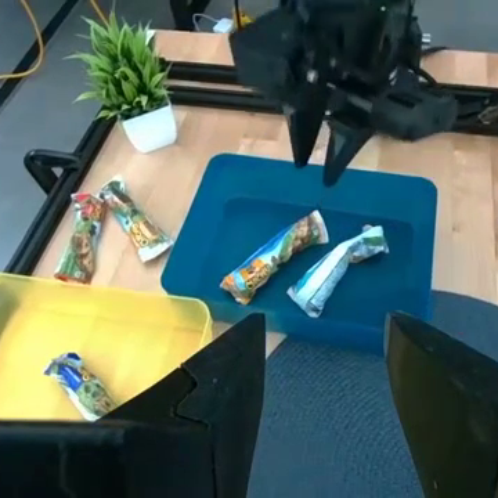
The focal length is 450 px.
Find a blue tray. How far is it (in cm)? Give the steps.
Pixel: (259, 194)
Edge pixels: (291, 335), (312, 164)
Apparent span = sqrt((312 - 291)**2 + (335 - 164)**2) = 172 px
Real span ~ 19.3 cm
Depth = focal length * real span / apparent span = 450 * 19.3 / 172 = 50.5 cm
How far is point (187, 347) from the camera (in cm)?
46.8
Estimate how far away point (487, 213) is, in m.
0.531
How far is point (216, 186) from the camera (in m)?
0.534
